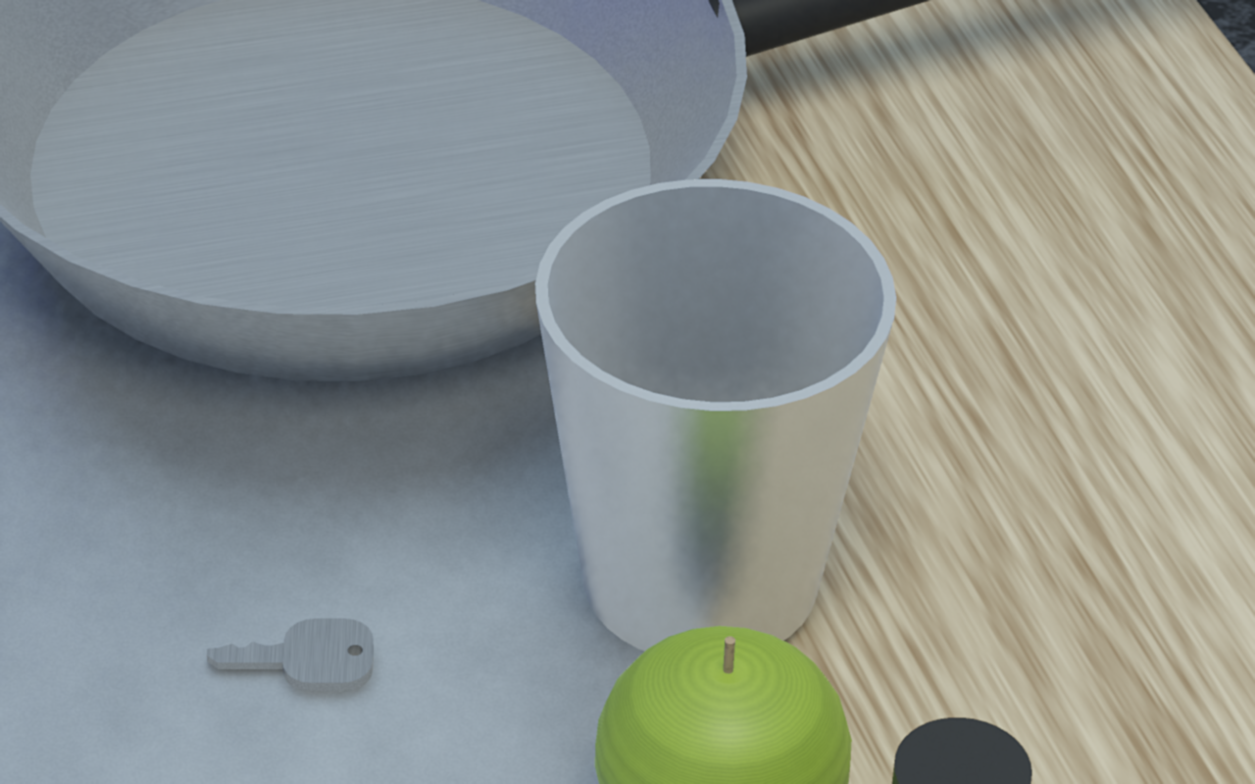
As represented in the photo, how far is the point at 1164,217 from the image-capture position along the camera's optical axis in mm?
1082

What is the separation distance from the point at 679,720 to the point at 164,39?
373 mm

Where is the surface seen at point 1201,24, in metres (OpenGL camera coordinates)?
(0.185, 0.119, -1.157)

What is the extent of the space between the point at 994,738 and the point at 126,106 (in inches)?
16.68

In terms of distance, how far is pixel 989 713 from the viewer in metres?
0.93

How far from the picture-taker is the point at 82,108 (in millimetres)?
1097

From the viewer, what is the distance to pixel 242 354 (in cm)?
99.8

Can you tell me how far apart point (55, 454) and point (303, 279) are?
0.315 feet

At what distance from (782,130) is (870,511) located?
171 mm

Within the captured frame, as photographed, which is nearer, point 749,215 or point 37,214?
point 749,215

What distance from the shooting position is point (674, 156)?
106.7cm

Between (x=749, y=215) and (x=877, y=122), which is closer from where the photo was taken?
(x=749, y=215)

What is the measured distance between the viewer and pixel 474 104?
110.4 centimetres

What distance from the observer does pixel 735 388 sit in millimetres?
954

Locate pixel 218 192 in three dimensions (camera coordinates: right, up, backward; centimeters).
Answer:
(-12.2, 5.9, -106.8)

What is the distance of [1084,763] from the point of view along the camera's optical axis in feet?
3.00

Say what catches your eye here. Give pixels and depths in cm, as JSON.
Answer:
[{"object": "key", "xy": [309, 655], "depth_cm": 92.7}]

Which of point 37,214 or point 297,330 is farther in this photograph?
point 37,214
